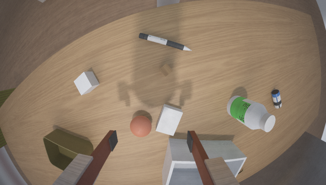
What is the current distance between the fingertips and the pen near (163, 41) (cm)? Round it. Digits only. 17
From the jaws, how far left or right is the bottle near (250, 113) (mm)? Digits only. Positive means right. 167
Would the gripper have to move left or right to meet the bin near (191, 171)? right
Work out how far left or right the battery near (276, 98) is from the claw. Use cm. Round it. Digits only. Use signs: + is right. 33
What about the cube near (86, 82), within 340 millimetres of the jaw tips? yes
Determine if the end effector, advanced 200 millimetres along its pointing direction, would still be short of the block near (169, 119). no
